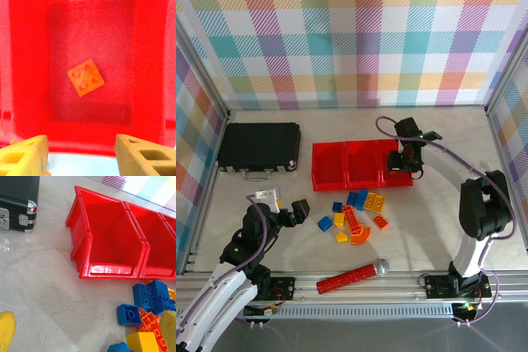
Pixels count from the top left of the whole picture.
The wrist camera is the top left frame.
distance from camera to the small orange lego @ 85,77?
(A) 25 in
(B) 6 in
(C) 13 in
(B) 6 in
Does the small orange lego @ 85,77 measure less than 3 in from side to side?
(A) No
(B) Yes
(B) Yes
